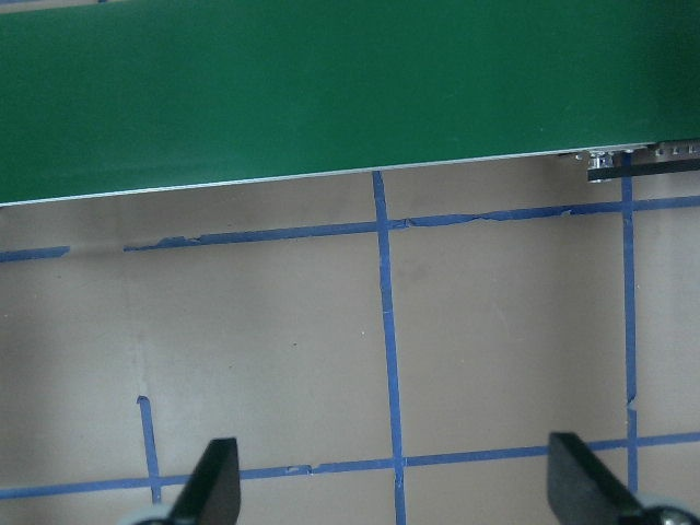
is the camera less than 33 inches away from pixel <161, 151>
Yep.
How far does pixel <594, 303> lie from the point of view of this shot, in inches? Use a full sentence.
In camera coordinates, pixel <594, 303> has a depth of 19.6 inches.
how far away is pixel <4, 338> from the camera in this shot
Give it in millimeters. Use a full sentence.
Pixel <4, 338> lies at roughly 493 millimeters from the camera.
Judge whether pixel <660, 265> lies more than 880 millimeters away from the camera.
Nope.
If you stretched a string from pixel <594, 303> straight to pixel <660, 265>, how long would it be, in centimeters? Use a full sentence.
From pixel <594, 303> to pixel <660, 265> it is 7.4 centimeters.
